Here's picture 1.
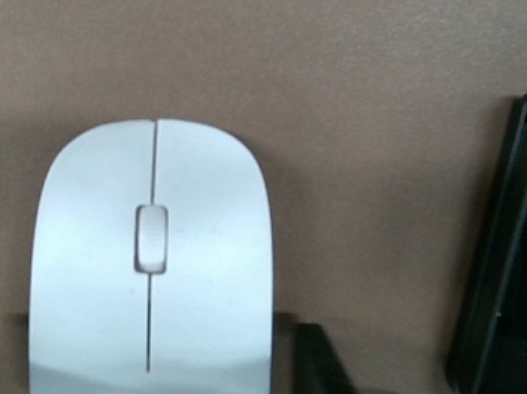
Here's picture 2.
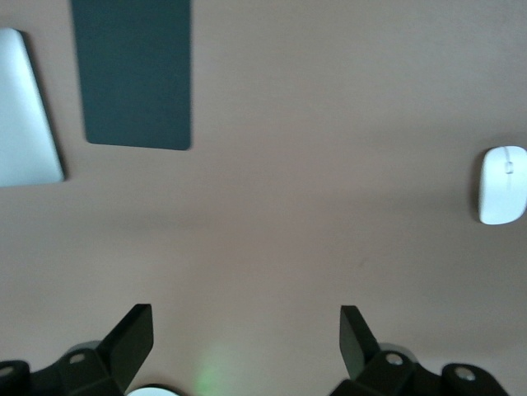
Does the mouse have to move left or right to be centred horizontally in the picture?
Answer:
left
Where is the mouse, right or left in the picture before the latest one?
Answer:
left
